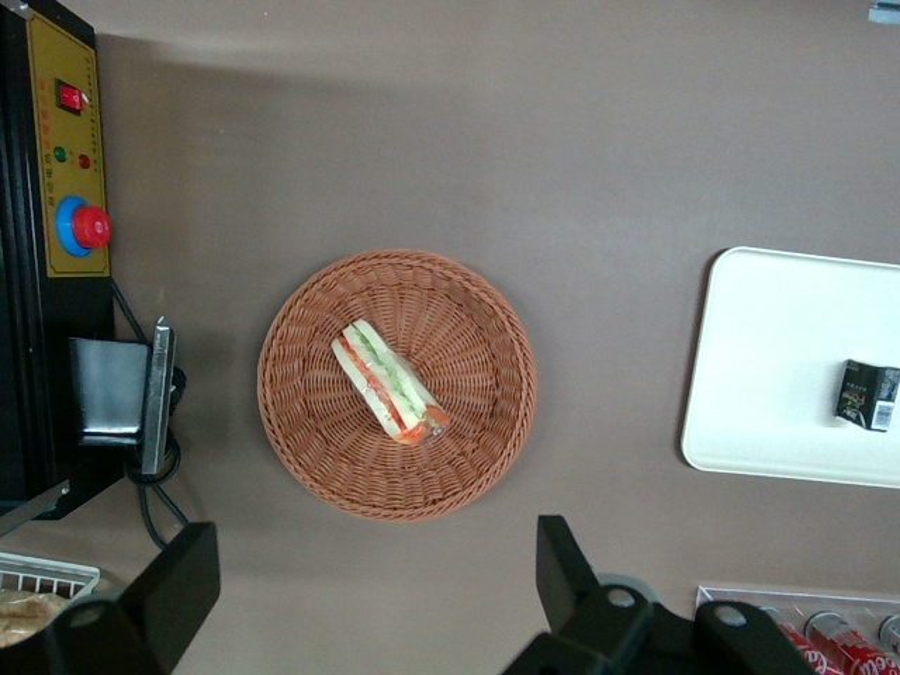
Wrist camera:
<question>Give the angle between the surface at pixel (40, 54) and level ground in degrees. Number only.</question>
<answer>84</answer>
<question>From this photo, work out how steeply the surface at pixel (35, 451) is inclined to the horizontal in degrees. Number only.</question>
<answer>72</answer>
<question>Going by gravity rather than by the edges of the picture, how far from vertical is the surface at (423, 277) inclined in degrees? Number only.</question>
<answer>31</answer>
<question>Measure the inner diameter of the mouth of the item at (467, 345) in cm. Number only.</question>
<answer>27.4</answer>
